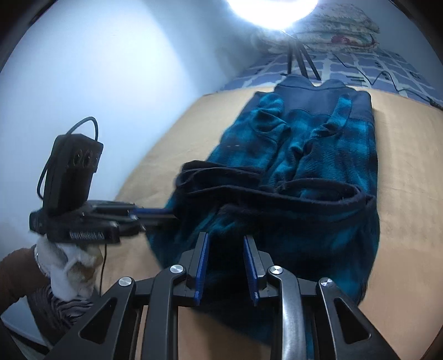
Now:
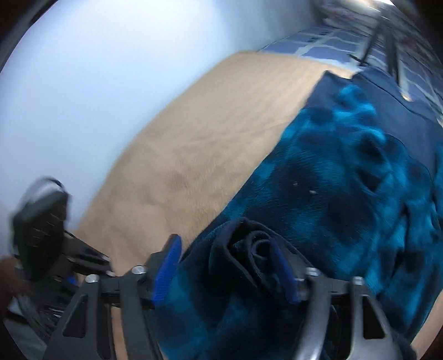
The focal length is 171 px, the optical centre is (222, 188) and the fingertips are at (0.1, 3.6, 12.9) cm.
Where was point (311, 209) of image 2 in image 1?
[238, 153]
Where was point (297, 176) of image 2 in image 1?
[229, 143]
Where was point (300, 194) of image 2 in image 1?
[232, 149]
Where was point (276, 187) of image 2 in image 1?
[221, 152]
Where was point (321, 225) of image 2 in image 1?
[245, 157]
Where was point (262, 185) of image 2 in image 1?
[215, 154]
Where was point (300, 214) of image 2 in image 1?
[233, 157]
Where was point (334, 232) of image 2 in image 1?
[251, 156]
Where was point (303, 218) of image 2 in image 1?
[235, 158]
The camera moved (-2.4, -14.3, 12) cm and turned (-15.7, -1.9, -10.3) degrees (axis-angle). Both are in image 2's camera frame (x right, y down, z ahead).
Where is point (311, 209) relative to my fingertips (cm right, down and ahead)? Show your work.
Same point in image 1: (238, 153)
Lens distortion: significant, but it mostly cancels in the depth
Corrected for the turn = (238, 153) rotated by (15.7, 1.9, 10.3) degrees = (257, 104)
Shift in y = 104 - 209 = -105 px
Pixels from centre = 104 - 188 = -84 px
Depth = (focal length * move down - pixels from centre * move ahead) / shift = (171 * (-14.3) - (-84) * 12) / (-105) = (-2445.3 - (-1008)) / (-105) = -1437.3 / (-105) = 13.7 cm
Right of the camera: about 7.9 cm
Down from the camera: about 1.8 cm
Offset = (right, down, depth) - fingertips = (7.9, 1.8, 13.7) - (0.1, 3.6, 12.9) = (7.8, -1.8, 0.8) cm
Between the fingers? no
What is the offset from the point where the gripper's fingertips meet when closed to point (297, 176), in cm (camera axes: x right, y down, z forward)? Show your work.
Same point in image 1: (229, 143)
Lens distortion: small
Corrected for the turn = (229, 143) rotated by (15.7, 1.9, 10.3) degrees = (249, 90)
Shift in y = 90 - 176 = -86 px
Pixels from centre = 90 - 188 = -98 px
Depth = (focal length * move down - pixels from centre * move ahead) / shift = (171 * (-14.3) - (-98) * 12) / (-86) = (-2445.3 - (-1176)) / (-86) = -1269.3 / (-86) = 14.8 cm
Right of the camera: about 6.9 cm
Down from the camera: about -1.1 cm
Offset = (right, down, depth) - fingertips = (6.9, -1.1, 14.8) - (0.1, 3.6, 12.9) = (6.8, -4.7, 1.9) cm
Between the fingers? no
